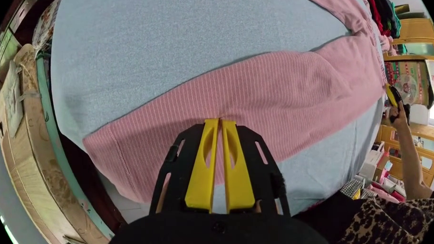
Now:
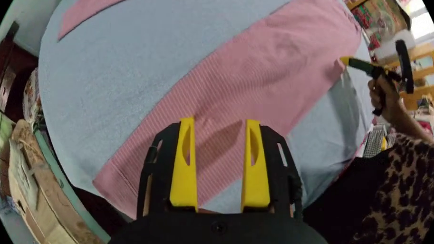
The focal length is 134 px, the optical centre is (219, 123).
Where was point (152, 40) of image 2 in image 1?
[195, 15]
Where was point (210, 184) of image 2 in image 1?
hidden
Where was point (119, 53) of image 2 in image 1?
[154, 15]
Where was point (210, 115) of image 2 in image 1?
[224, 118]
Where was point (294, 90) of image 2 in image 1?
[307, 122]
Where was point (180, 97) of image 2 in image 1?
[203, 89]
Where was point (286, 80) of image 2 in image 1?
[304, 111]
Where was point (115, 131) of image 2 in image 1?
[123, 97]
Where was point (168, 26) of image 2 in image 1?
[216, 7]
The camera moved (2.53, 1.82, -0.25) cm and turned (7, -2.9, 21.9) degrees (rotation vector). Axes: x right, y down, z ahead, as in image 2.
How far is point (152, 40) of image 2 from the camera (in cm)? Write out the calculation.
In image 1: (195, 15)
Lens distortion: too large to triangulate
Depth by eye ≈ 15.2 cm
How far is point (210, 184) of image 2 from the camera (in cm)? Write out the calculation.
In image 1: hidden, so can't triangulate
Depth by eye ≈ 15.4 cm
